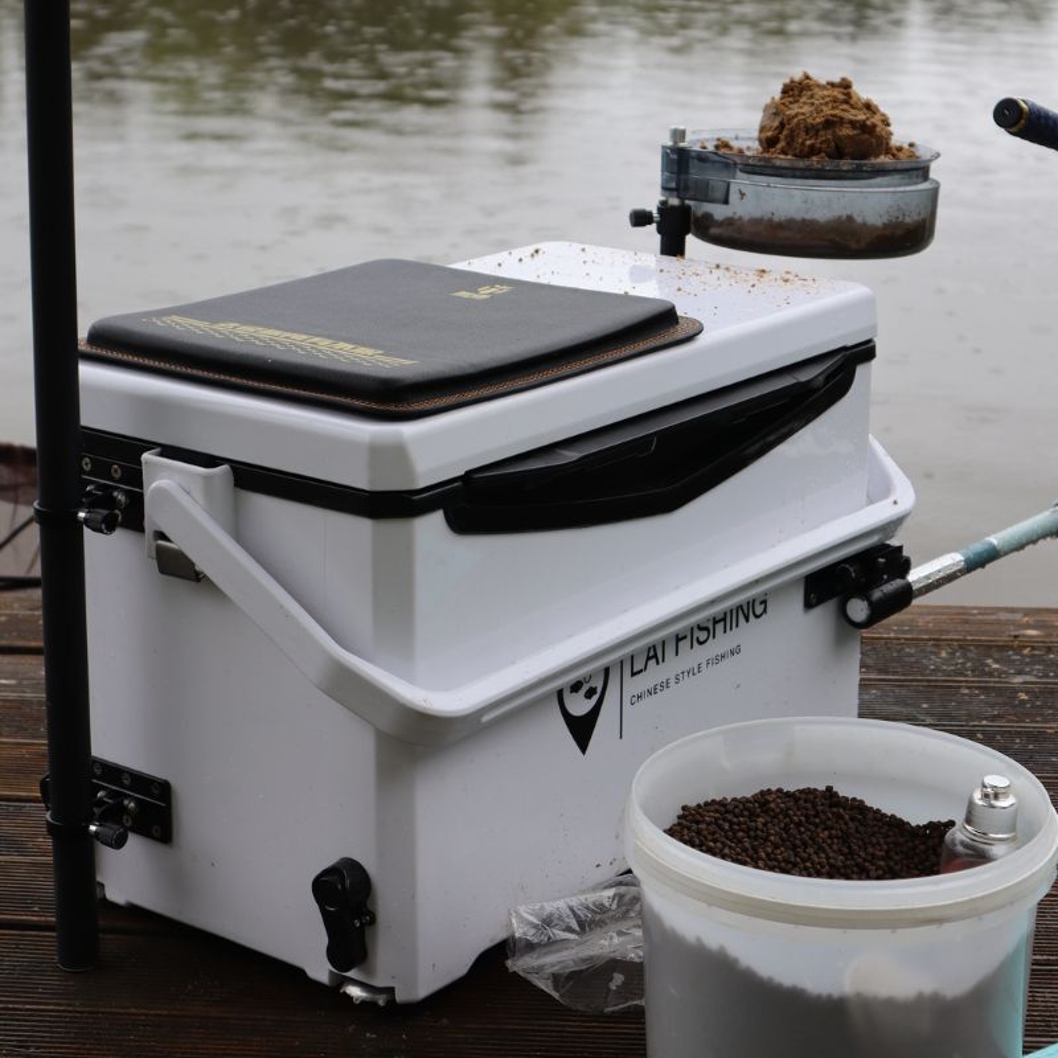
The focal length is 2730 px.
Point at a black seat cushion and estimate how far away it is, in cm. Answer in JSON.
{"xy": [393, 335], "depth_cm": 161.0}
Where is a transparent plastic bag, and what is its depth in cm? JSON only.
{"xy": [583, 947], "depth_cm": 163.9}
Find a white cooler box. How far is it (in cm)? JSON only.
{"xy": [466, 614], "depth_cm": 155.0}
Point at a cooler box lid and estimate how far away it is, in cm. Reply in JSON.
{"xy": [478, 427], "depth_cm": 152.7}
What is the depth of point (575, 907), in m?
1.669
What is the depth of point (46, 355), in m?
1.502
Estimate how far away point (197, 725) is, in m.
1.617
